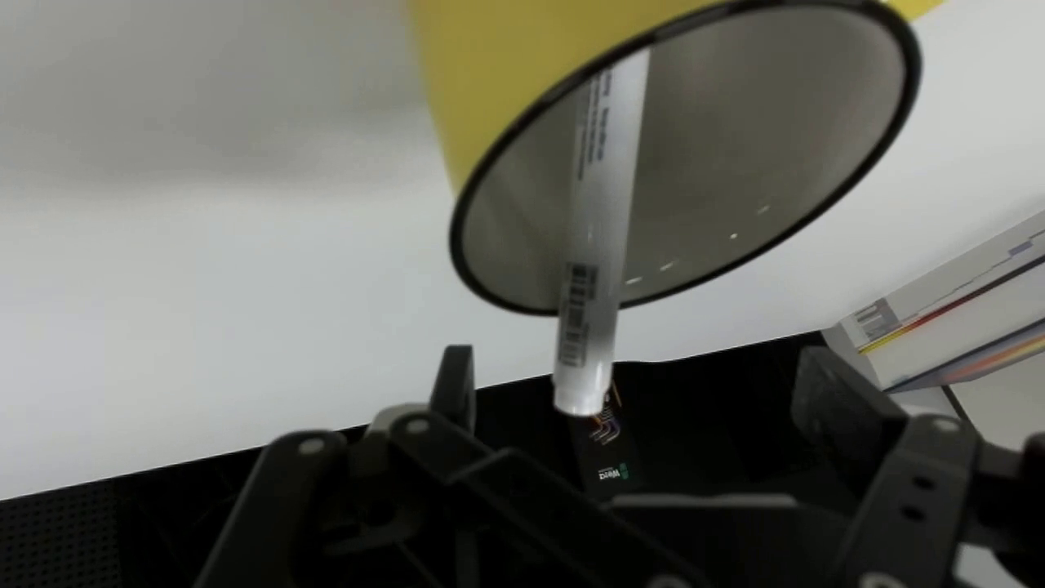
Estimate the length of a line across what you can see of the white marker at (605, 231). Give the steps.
Physical size ≈ 1.4 cm
Opposite edges: (568, 227), (627, 234)
Size in pixels = √((627 − 568)² + (234 − 227)²) = 59 px
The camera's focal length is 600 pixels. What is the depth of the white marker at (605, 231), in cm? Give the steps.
Depth = focal length × physical size / size in pixels = 600 × 1.4 / 59 = 14.2 cm
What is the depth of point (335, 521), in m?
0.110
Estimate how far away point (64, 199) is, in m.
0.186
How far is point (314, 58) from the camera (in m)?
0.168
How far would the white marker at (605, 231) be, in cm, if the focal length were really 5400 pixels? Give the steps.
Depth = focal length × physical size / size in pixels = 5400 × 1.4 / 59 = 128.1 cm
